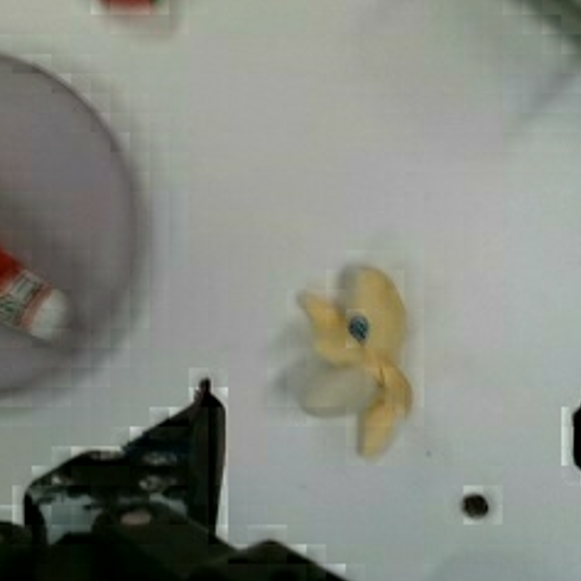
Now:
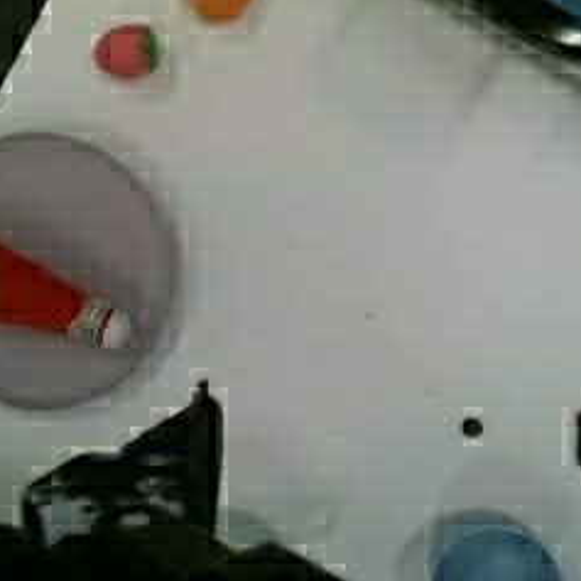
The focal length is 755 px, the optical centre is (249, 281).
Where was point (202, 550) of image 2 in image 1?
on the gripper
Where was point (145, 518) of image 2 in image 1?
on the gripper
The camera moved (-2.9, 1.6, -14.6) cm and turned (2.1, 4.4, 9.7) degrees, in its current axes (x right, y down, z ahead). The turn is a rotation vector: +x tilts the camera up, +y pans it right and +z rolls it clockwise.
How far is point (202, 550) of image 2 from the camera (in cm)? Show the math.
Same point in image 1: it moves with the camera, so can't triangulate
Depth by eye ~ 9.5 cm
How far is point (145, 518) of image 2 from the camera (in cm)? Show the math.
Same point in image 1: it moves with the camera, so can't triangulate
Depth by eye ~ 10.1 cm
